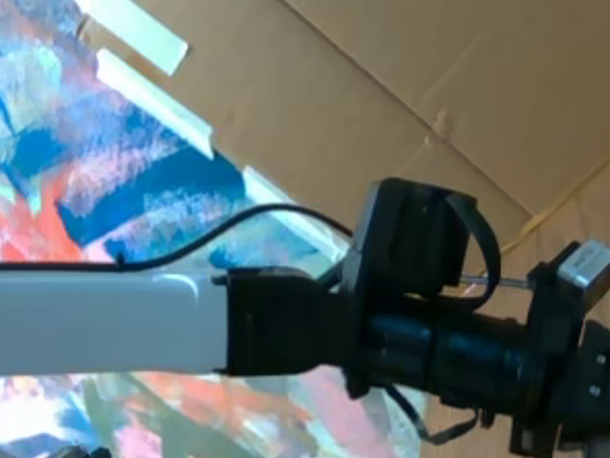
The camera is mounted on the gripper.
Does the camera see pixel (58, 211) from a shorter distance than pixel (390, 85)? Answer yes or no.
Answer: no
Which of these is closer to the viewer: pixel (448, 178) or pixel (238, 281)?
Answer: pixel (238, 281)
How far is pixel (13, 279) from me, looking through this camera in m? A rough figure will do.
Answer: approximately 0.36 meters
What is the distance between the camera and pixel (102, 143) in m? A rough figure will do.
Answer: approximately 0.97 meters
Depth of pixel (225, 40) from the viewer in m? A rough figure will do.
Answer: approximately 0.85 meters
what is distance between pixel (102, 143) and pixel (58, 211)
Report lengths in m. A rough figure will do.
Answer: approximately 0.14 meters
